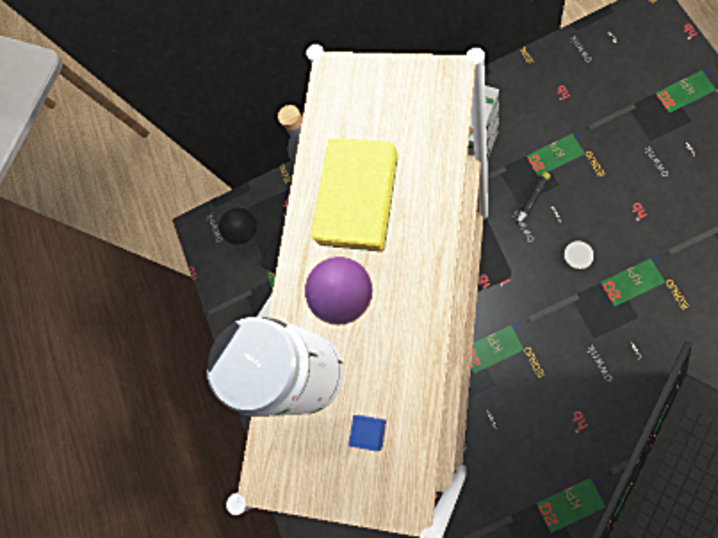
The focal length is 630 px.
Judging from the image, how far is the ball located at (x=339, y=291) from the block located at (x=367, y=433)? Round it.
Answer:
Approximately 11cm.
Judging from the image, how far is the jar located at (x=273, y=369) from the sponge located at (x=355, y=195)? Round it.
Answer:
Approximately 19cm.
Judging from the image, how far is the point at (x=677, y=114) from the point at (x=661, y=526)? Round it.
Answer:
Approximately 65cm.
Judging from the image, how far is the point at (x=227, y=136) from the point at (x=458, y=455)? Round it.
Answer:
Approximately 95cm.
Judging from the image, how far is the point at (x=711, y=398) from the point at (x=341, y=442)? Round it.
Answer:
Approximately 68cm.
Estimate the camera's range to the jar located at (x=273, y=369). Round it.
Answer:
Roughly 41cm.
